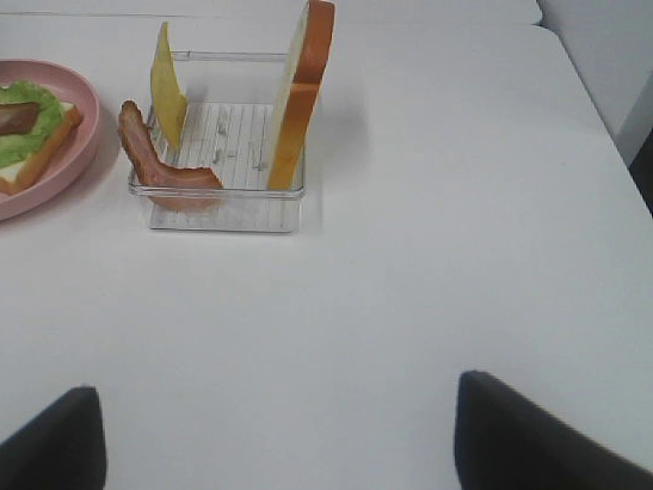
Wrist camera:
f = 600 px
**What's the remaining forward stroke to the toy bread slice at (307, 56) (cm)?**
33.2 cm.

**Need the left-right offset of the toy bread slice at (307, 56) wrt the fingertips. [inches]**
Estimate: 1.3 in to the right.

